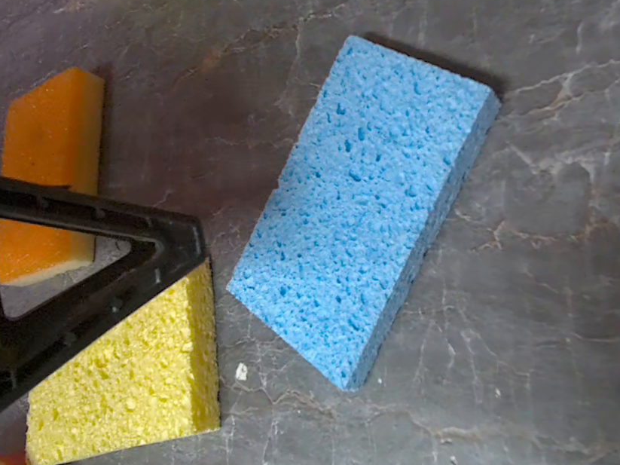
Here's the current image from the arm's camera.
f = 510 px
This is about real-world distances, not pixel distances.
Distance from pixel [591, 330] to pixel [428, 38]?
Close to 13.2 cm.
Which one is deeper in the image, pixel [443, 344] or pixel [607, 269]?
Pixel [443, 344], by depth.
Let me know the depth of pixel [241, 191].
I'd say 26.3 cm.
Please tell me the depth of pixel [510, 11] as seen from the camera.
Depth: 19.5 cm.
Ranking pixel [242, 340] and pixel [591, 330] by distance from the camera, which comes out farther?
Pixel [242, 340] is further.
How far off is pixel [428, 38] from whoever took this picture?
It's about 21.6 cm away.
